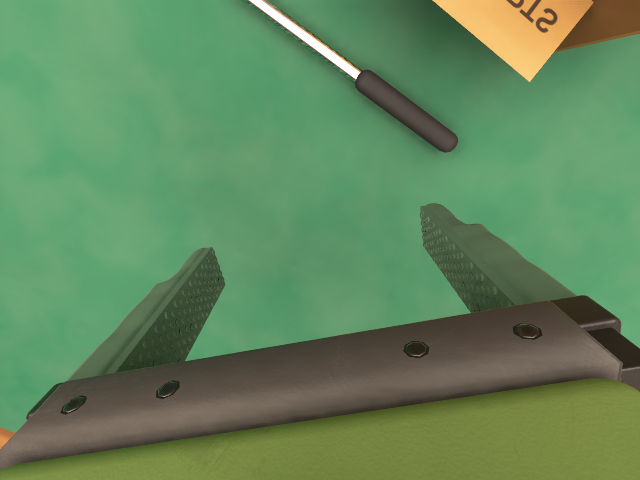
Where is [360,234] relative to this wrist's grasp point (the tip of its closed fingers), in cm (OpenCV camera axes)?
(2.8, -0.8, 4.8)

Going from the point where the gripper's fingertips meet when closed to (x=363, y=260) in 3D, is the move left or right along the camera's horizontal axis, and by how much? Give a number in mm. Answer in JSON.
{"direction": "right", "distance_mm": 31}

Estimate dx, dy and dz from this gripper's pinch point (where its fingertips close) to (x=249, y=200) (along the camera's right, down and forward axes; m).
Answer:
(-0.045, -0.030, 0.040)

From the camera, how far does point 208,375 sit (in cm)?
7.2

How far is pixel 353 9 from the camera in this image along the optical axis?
0.186m

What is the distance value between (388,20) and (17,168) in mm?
243

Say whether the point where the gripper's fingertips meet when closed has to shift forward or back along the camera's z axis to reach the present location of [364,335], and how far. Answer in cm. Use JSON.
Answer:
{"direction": "back", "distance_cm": 11.3}

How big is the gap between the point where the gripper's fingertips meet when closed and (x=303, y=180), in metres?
0.055

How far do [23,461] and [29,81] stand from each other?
0.731ft

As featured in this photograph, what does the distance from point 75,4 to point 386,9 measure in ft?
0.551

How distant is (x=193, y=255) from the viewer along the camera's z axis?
17.6 cm

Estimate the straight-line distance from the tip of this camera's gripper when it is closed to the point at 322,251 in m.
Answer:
0.053

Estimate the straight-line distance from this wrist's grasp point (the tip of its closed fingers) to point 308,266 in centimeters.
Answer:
6.0

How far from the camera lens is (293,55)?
0.194m

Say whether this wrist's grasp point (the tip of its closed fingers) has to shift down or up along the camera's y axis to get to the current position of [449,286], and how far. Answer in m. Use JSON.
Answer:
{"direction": "down", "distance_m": 0.030}

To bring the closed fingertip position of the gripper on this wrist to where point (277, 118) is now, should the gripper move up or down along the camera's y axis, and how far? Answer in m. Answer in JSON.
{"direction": "up", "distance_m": 0.077}

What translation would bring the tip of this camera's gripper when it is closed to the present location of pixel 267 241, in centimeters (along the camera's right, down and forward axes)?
(-3.5, -0.3, 5.1)

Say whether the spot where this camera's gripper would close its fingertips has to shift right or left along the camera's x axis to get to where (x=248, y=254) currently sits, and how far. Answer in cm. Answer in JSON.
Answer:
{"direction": "left", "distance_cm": 4.9}

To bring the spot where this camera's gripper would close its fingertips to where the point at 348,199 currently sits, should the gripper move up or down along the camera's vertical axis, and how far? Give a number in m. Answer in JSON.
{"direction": "up", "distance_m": 0.030}

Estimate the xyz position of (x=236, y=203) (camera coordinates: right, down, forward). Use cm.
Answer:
(-5.5, -2.4, 22.6)
